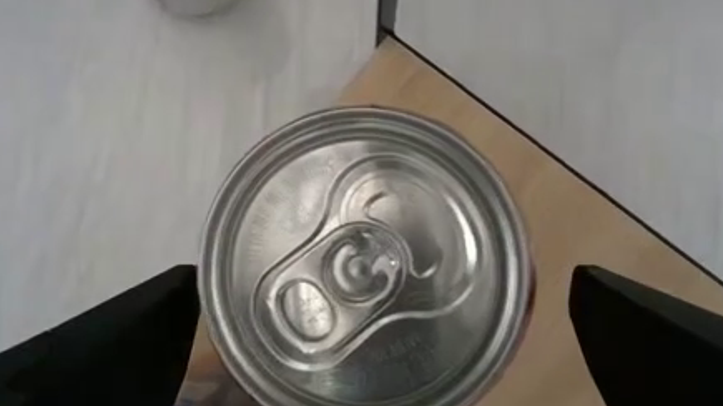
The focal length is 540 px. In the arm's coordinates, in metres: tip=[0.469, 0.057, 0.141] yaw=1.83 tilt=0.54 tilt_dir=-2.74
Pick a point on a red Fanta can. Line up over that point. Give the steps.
Red Fanta can: at (359, 272)
Going straight down, the gripper lands at: (380, 287)
Gap right in the image ≈ -0.003 m
Gap up in the image ≈ 0.002 m
Image right, in the arm's axes = (cos(yaw), sin(yaw)) = (cos(1.83), sin(1.83)) = (-0.256, 0.967)
Image up, in the arm's axes = (-sin(yaw), cos(yaw)) = (-0.967, -0.256)
Move = gap right × image right + gap up × image up = -0.003 × (-0.256, 0.967) + 0.002 × (-0.967, -0.256) = (-0.001, -0.003) m
New position = tip + move = (0.469, 0.057) + (-0.001, -0.003) = (0.468, 0.054) m
Length of the move = √((-0.001)² + (-0.003)²) = 0.003 m
Lined up to begin with (within 0.02 m)? 0.003 < 0.02, so yes
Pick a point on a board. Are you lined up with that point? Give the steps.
Board: at (584, 228)
Going straight down, the gripper lands at: (380, 287)
Gap right in the image ≈ 0.075 m
Gap up in the image ≈ 0.021 m
Image right, in the arm's axes = (cos(yaw), sin(yaw)) = (cos(1.83), sin(1.83)) = (-0.256, 0.967)
Image up, in the arm's axes = (-sin(yaw), cos(yaw)) = (-0.967, -0.256)
Move = gap right × image right + gap up × image up = 0.075 × (-0.256, 0.967) + 0.021 × (-0.967, -0.256) = (-0.040, 0.067) m
New position = tip + move = (0.469, 0.057) + (-0.040, 0.067) = (0.429, 0.124) m
Length of the move = √((-0.040)² + 0.067²) = 0.078 m
Lined up (within 0.02 m)? 0.078 ≥ 0.02, so no
